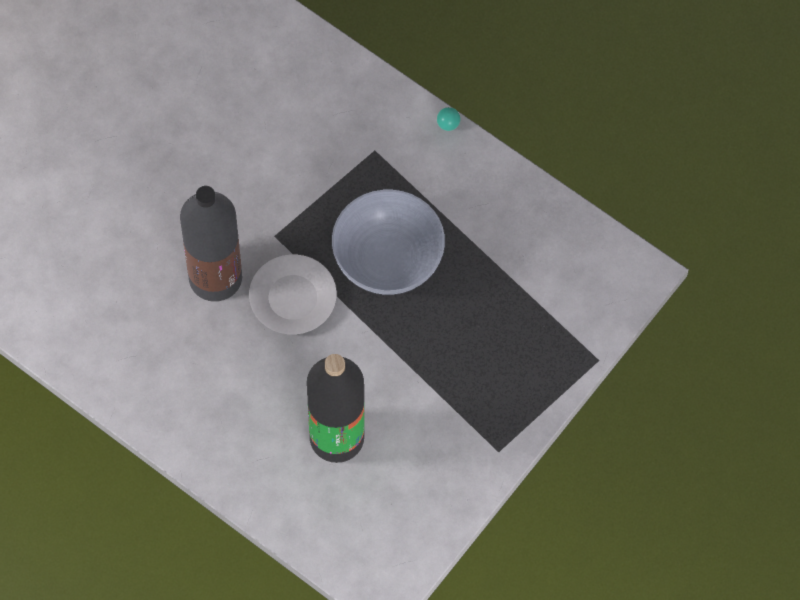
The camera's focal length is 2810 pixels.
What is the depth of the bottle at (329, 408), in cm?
429.2
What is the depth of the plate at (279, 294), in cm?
457.4
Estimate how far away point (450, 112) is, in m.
4.684
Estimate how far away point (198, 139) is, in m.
4.703
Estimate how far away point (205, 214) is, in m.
4.339
